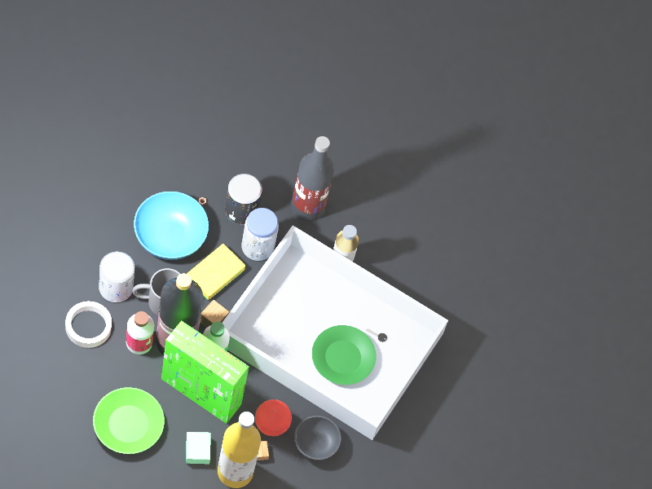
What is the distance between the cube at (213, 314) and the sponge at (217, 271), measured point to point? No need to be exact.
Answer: 0.1 meters
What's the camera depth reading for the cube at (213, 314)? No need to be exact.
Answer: 4.8 meters
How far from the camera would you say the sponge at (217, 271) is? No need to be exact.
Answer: 4.8 meters
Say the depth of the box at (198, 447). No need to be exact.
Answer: 4.6 meters
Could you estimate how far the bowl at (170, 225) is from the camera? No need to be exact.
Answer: 4.9 meters
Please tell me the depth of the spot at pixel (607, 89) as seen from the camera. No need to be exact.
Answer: 5.2 meters
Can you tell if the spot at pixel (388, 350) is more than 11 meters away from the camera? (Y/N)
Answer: N
